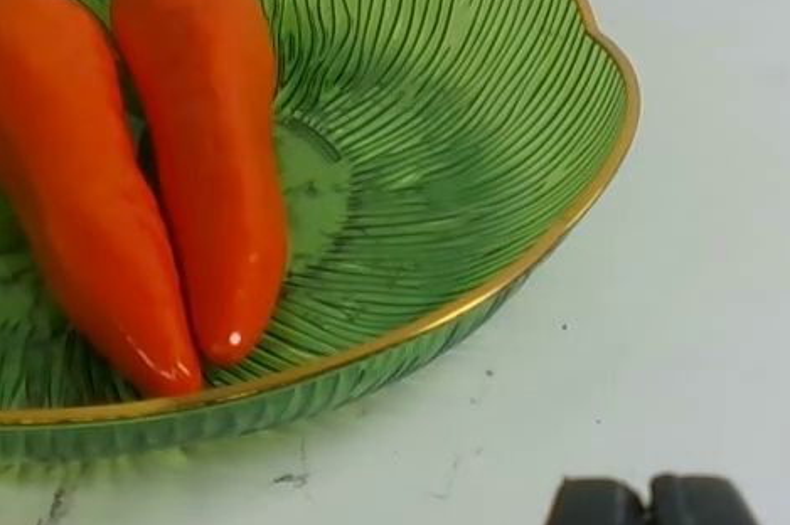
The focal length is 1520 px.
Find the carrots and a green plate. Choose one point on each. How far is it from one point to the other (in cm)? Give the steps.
Carrots: pixel (68, 153), depth ≈ 35.7 cm
Green plate: pixel (464, 53), depth ≈ 44.0 cm
Gap across the image ≈ 9.1 cm
Depth gap = 44.0 - 35.7 = 8.3 cm
Total distance = sqrt(gap across the image^2 + depth gap^2) = sqrt(9.1^2 + 8.3^2) = 12.3 cm
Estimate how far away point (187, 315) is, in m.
0.337
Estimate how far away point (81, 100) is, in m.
0.370
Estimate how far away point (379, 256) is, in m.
0.379
